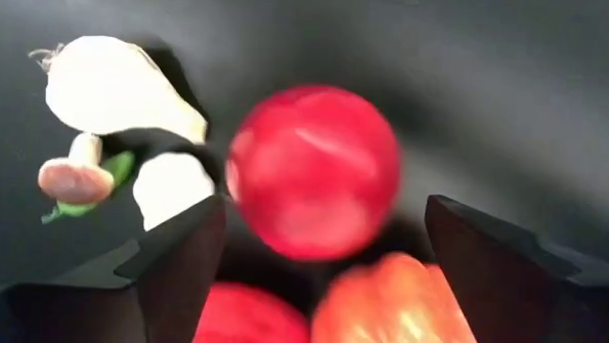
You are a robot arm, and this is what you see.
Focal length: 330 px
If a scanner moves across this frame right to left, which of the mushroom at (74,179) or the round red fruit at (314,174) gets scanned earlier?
The round red fruit
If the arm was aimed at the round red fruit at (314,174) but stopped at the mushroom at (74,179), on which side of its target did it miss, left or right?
Left
